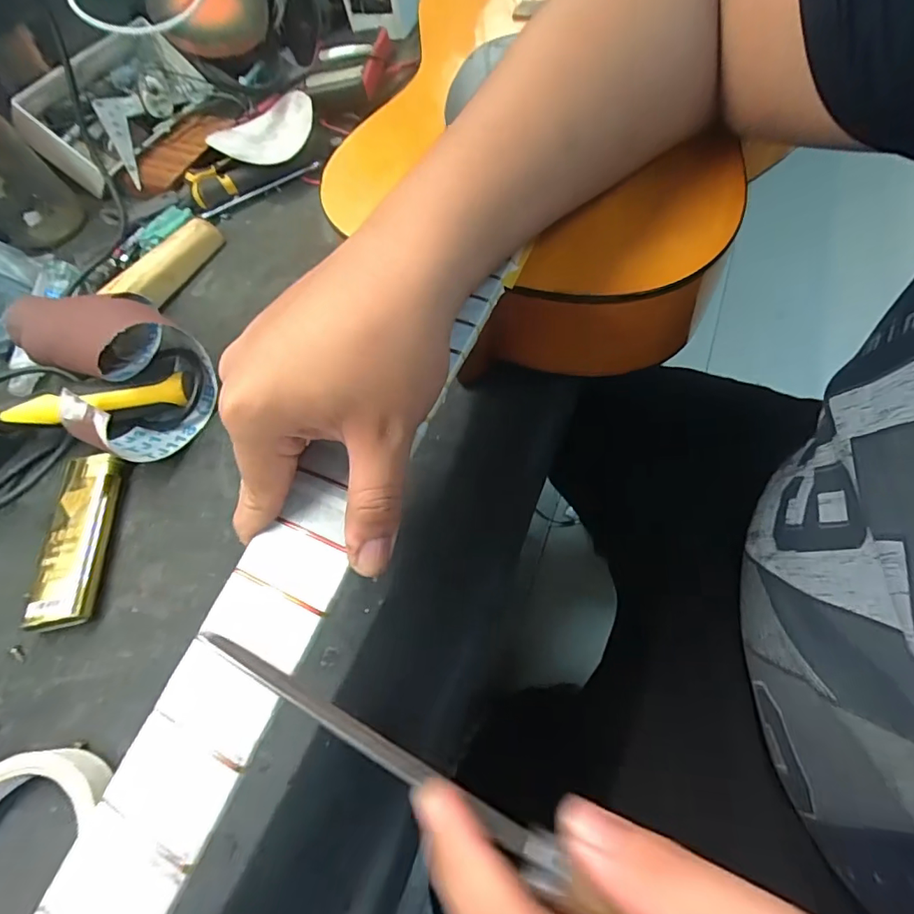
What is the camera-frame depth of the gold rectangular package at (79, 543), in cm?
31.6
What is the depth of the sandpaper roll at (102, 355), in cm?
34.8
